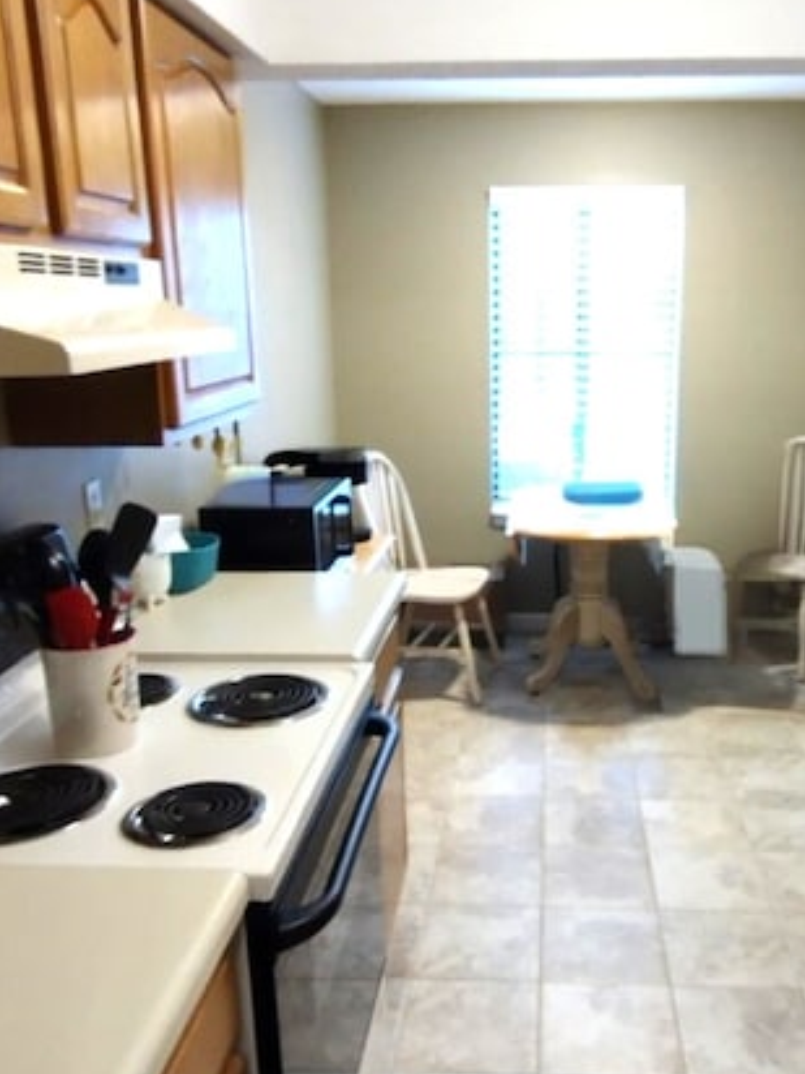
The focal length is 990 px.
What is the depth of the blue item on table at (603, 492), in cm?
419.1
